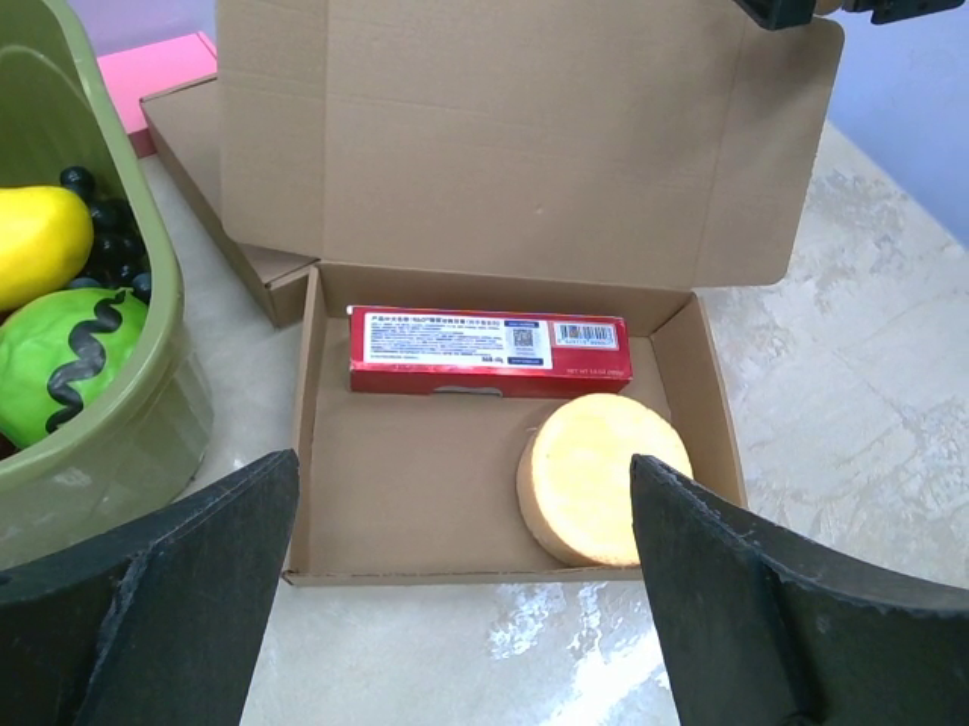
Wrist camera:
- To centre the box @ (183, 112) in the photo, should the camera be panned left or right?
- Left.
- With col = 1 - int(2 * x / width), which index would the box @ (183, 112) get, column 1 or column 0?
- Column 1.
